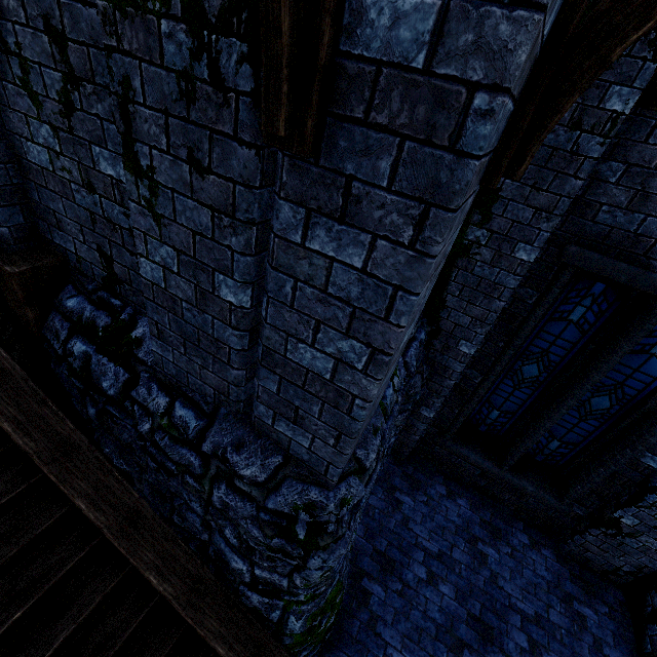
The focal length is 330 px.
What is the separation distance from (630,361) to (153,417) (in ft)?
19.1

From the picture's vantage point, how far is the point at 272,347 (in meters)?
2.07

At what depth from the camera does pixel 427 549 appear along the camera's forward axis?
5.25 meters

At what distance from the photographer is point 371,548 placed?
5.09 meters

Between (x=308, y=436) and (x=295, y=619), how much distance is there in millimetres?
2323

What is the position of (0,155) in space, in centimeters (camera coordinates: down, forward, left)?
(-153, 290, 289)

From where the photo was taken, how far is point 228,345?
2.28 metres

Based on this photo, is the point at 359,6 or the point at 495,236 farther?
the point at 495,236

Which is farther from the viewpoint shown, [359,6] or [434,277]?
[434,277]

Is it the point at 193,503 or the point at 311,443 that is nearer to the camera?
the point at 311,443

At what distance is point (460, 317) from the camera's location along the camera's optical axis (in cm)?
454

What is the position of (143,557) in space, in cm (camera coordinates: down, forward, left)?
(210, 300, 169)

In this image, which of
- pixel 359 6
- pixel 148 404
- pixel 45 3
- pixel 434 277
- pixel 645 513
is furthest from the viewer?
pixel 645 513

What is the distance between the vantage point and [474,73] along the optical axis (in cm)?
101

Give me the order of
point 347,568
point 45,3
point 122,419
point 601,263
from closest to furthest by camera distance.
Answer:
point 45,3 < point 122,419 < point 601,263 < point 347,568

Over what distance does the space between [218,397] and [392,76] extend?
239cm

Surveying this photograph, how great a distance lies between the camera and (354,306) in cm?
163

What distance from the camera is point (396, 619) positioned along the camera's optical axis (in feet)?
14.7

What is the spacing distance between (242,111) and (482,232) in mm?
3334

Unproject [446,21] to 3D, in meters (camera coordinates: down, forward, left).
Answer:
(-0.93, 0.99, -0.35)

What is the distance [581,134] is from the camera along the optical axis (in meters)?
3.13

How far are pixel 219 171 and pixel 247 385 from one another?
153 cm

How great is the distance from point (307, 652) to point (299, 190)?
4.91 meters
